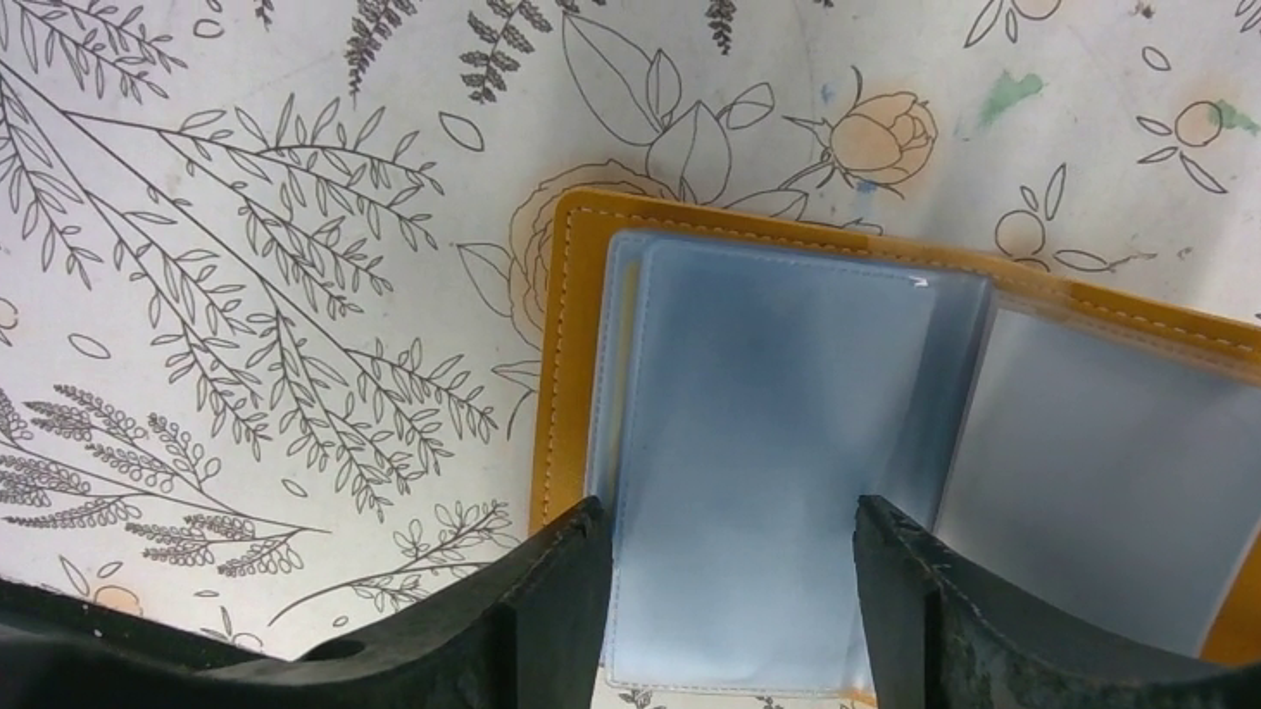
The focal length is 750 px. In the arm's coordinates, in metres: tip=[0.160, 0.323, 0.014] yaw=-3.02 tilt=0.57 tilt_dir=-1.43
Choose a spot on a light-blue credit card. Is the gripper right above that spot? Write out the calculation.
Light-blue credit card: at (759, 433)
Going straight down, the gripper lands at: (732, 514)
Offset right in the image ~ 0.005 m
Offset up in the image ~ 0.018 m
Image right, in the arm's axes = (cos(yaw), sin(yaw)) = (cos(-3.02), sin(-3.02)) = (-0.993, -0.121)
Image up, in the arm's axes = (-sin(yaw), cos(yaw)) = (0.121, -0.993)
Move = offset right * image right + offset up * image up = 0.005 * (-0.993, -0.121) + 0.018 * (0.121, -0.993) = (-0.003, -0.018) m
Goal = tip + move = (0.160, 0.323) + (-0.003, -0.018) = (0.157, 0.305) m
Length of the move = sqrt((-0.003)**2 + (-0.018)**2) = 0.018 m
Lined up (within 0.02 m)? 0.018 < 0.02, so yes
